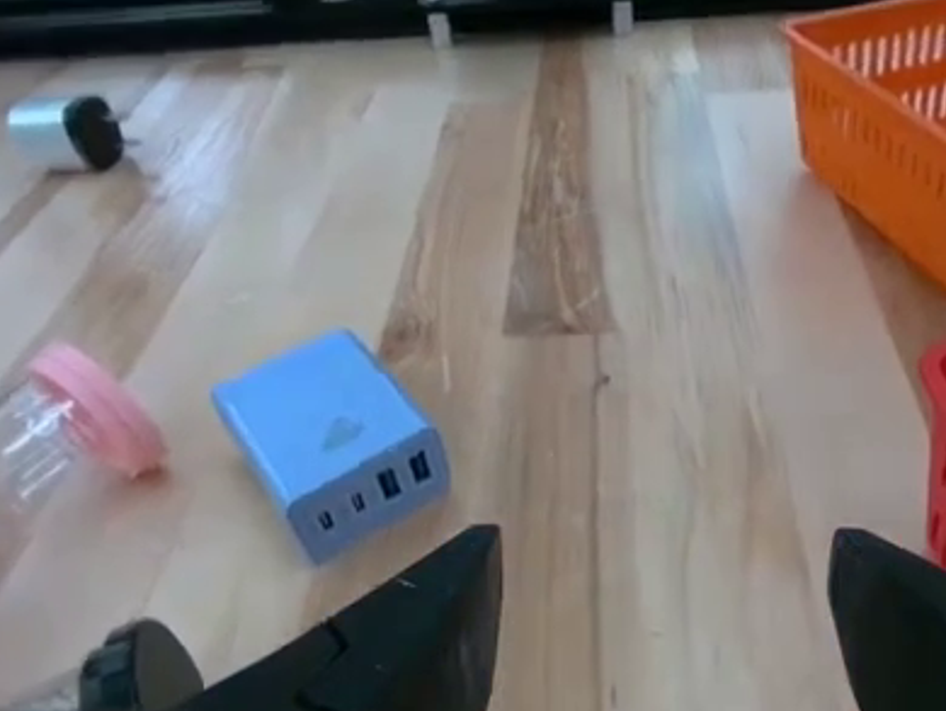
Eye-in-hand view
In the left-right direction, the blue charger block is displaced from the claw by 8 centimeters to the left.
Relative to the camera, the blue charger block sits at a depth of 21 centimeters.
